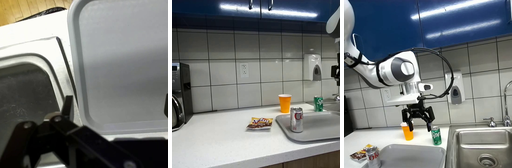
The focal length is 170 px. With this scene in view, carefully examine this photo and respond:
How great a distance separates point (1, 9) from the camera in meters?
1.180

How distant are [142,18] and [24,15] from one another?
42.11 inches

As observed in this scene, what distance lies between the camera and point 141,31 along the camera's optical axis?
32.5cm

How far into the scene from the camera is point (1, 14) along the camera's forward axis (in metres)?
1.192

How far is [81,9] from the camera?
0.317 metres

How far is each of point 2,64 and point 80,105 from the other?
0.630 ft

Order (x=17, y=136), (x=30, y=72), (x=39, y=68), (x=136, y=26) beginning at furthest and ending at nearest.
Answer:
(x=30, y=72) > (x=39, y=68) > (x=136, y=26) > (x=17, y=136)

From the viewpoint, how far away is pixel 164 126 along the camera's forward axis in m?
0.378

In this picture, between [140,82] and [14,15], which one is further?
[14,15]

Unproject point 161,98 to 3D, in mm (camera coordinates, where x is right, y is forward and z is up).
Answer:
(169, 368, -32)

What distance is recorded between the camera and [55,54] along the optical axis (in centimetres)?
34.9

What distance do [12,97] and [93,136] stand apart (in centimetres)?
50.4

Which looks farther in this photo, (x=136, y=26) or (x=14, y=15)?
(x=14, y=15)

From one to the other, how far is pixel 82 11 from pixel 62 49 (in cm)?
8.2

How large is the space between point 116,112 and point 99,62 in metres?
0.123

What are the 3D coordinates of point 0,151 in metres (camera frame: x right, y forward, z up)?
(-0.295, 0.616, -0.242)

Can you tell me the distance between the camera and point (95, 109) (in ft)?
1.267

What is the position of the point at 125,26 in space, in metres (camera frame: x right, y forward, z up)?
(0.080, 0.324, 0.110)

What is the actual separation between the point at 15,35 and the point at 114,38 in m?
0.200

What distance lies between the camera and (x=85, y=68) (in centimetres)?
35.6

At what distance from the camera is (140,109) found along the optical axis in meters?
0.380

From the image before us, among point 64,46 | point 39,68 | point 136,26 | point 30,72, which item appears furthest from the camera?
point 30,72

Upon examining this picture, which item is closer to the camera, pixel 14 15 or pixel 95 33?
pixel 95 33
